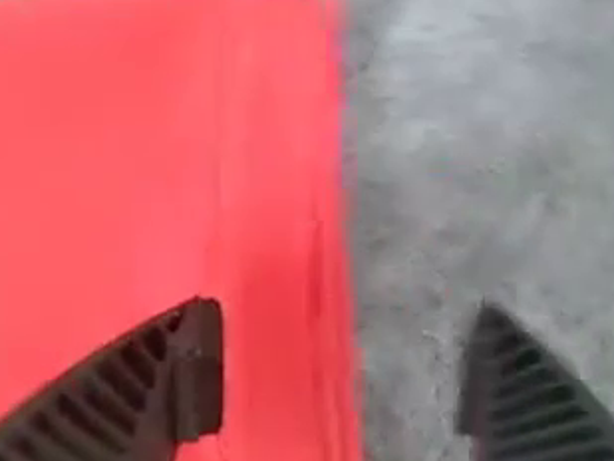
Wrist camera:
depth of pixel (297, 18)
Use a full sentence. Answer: In this image, the depth of pixel (297, 18) is roughly 164 millimeters.
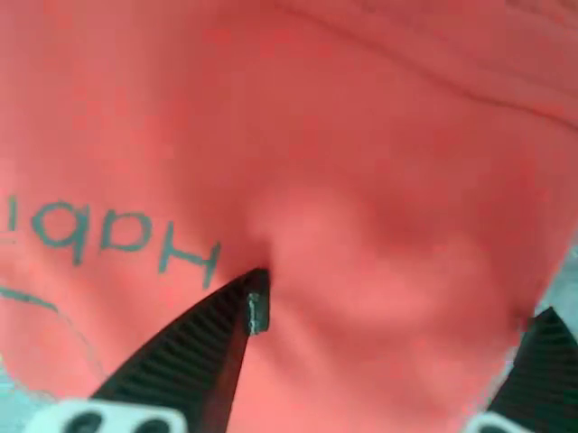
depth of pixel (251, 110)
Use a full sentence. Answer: In this image, the depth of pixel (251, 110) is roughly 114 millimeters.
